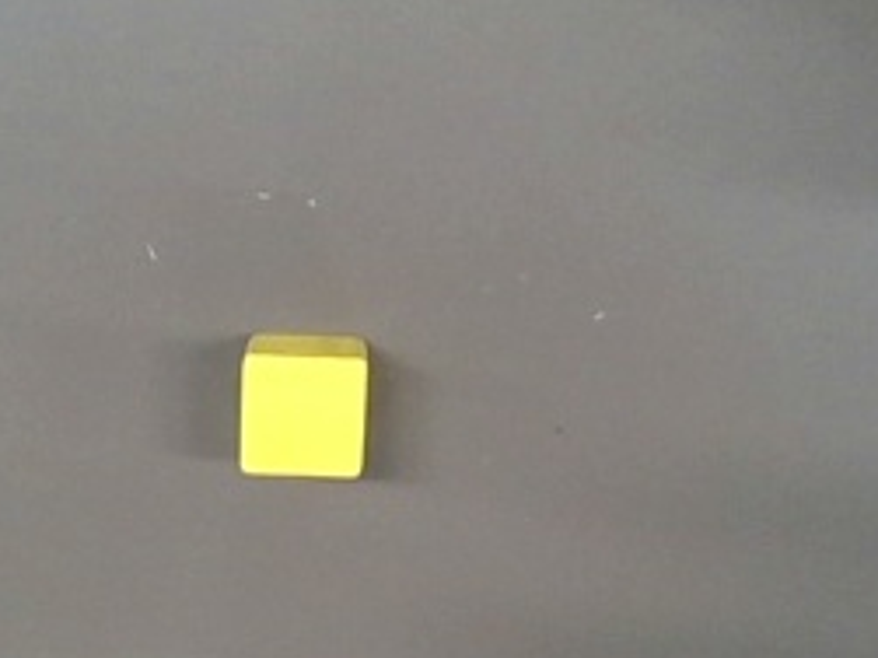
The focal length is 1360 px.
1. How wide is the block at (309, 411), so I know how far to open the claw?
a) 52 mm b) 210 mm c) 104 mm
a
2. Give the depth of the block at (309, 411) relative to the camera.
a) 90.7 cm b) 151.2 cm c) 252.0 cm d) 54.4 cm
d
